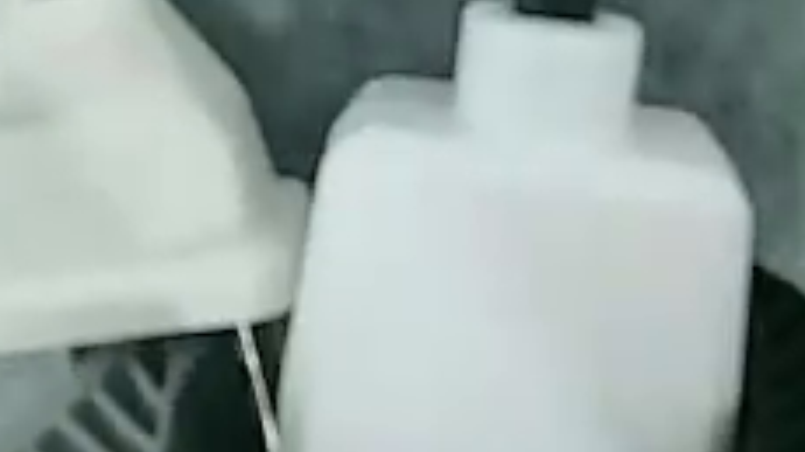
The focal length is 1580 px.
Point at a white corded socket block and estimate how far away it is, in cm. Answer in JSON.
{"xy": [512, 359], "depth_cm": 10.8}
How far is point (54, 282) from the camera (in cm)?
11.5
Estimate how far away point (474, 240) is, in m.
0.107
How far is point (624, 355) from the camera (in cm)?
10.8
